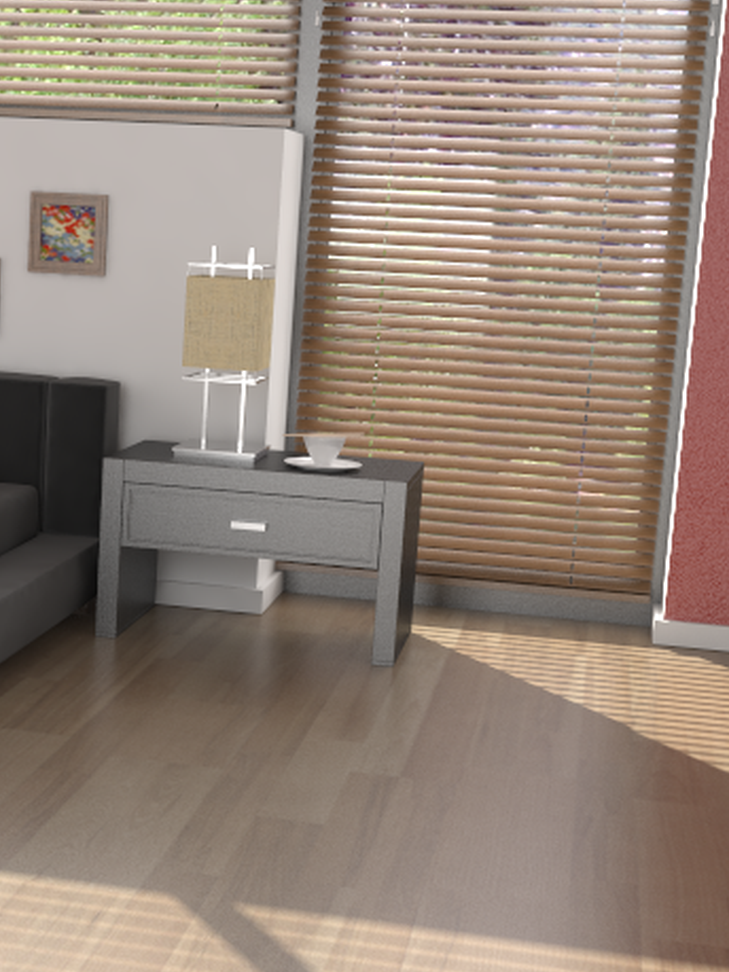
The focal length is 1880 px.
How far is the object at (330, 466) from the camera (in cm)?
435.4
